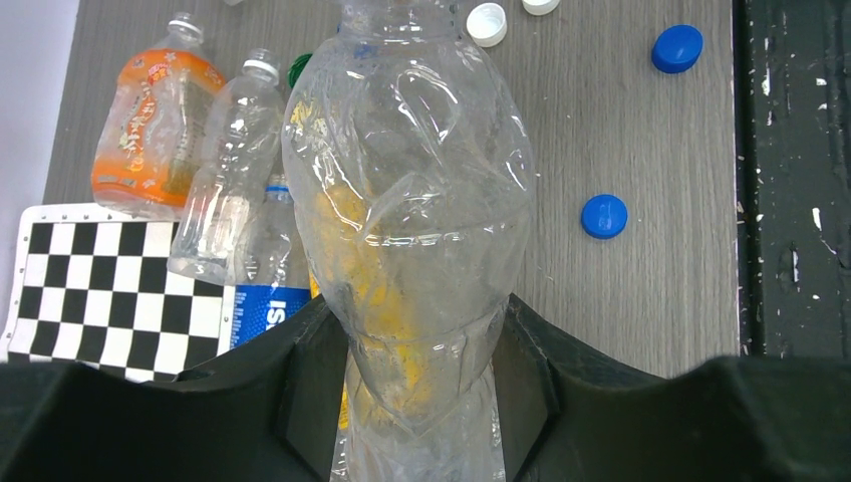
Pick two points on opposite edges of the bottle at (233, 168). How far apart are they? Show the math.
Physical size ≈ 20.5 cm
Edge pixels: (202, 280), (267, 51)
Size in pixels = √((267 − 202)² + (280 − 51)²) = 238 px
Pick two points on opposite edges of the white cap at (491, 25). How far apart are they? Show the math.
Physical size ≈ 3.2 cm
Edge pixels: (467, 25), (506, 25)
Size in pixels = 506 − 467 = 39 px
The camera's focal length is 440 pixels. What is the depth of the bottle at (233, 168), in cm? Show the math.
Depth = focal length × physical size ÷ size in pixels = 440 × 20.5 ÷ 238 = 37.9 cm
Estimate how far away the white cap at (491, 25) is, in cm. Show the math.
Depth = focal length × physical size ÷ size in pixels = 440 × 3.2 ÷ 39 = 36.1 cm
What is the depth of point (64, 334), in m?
0.463
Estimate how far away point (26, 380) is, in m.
0.034
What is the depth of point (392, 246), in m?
0.089
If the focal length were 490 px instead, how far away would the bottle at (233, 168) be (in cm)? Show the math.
Depth = focal length × physical size ÷ size in pixels = 490 × 20.5 ÷ 238 = 42.2 cm
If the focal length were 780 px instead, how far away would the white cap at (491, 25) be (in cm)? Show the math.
Depth = focal length × physical size ÷ size in pixels = 780 × 3.2 ÷ 39 = 64.0 cm
